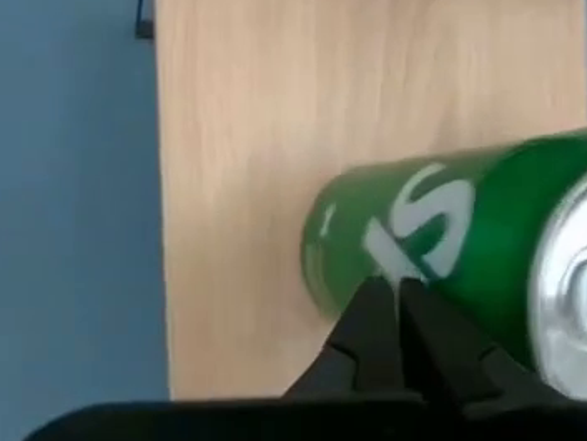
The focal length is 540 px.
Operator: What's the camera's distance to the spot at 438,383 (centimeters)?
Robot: Around 7.0 centimeters.
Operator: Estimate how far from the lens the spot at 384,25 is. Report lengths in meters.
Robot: Around 0.216 meters.
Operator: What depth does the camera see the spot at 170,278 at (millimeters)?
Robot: Around 185 millimeters.
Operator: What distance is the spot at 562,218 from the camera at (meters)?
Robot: Around 0.100 meters.
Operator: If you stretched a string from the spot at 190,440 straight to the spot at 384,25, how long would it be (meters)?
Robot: Around 0.207 meters.
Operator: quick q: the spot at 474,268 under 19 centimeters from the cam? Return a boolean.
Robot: True
